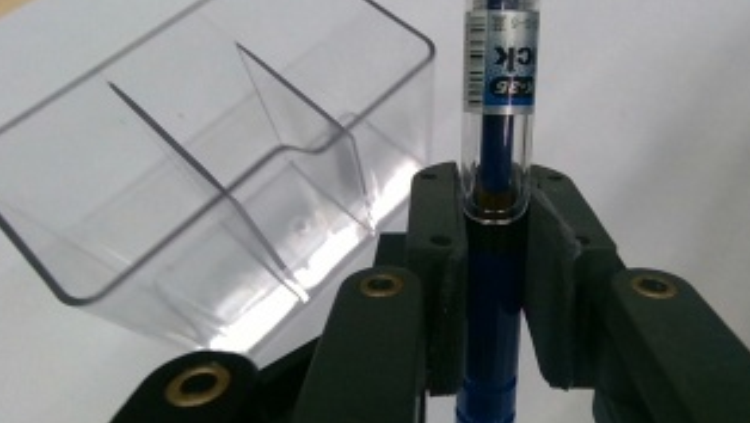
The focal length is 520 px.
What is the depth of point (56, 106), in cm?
14.6
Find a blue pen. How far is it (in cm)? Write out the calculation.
Location: (488, 175)
Opposite edges: (463, 200), (525, 202)
Size in the image = sqrt((525 - 463)^2 + (202 - 200)^2) = 62 px
Actual size: about 1.2 cm
Depth = focal length * actual size / size in the image = 520 * 1.2 / 62 = 10.1 cm
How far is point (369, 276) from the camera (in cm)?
7.7
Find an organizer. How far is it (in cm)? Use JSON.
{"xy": [266, 111], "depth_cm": 21.4}
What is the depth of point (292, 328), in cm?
21.7
